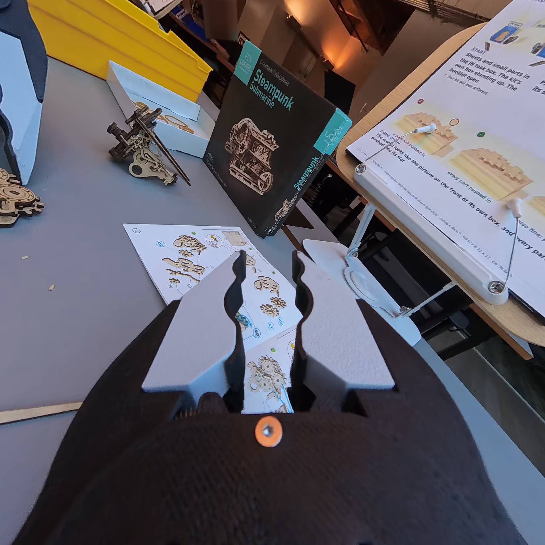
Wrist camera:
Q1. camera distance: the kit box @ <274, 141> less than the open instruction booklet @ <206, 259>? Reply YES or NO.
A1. NO

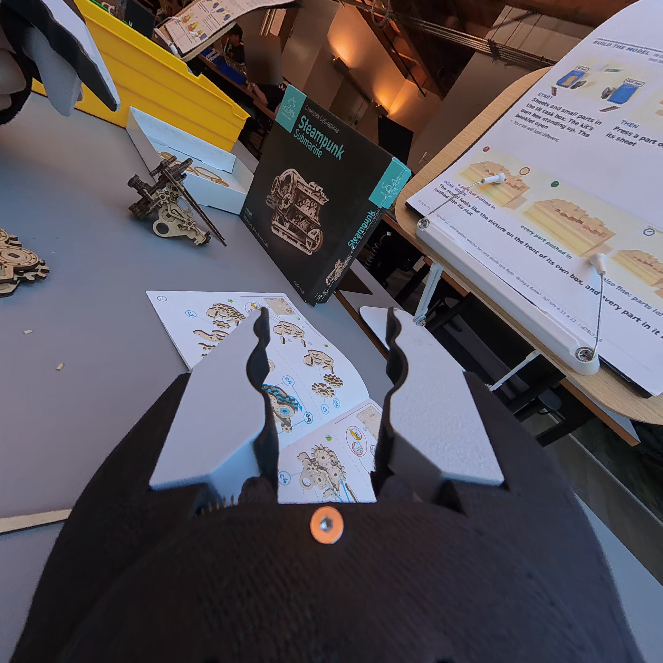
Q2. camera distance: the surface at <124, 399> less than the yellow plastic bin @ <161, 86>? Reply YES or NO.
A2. YES

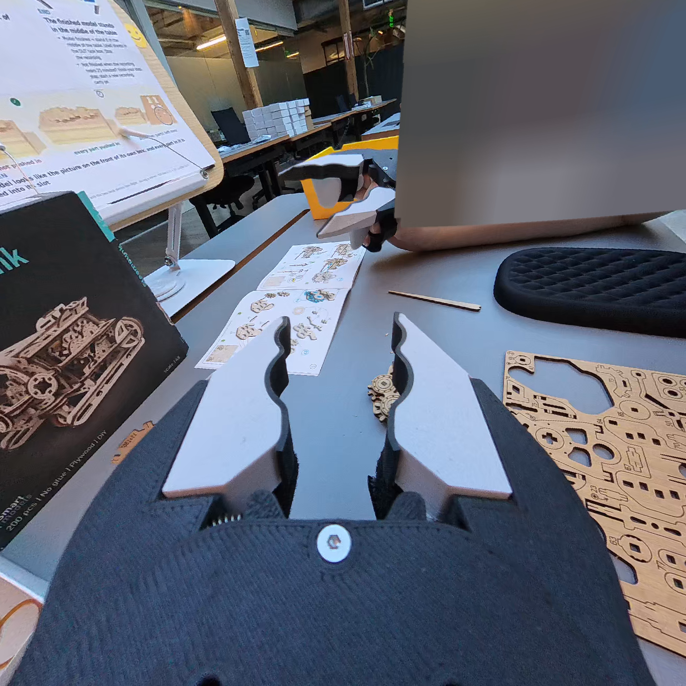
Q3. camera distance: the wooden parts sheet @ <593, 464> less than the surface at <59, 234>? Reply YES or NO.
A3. YES

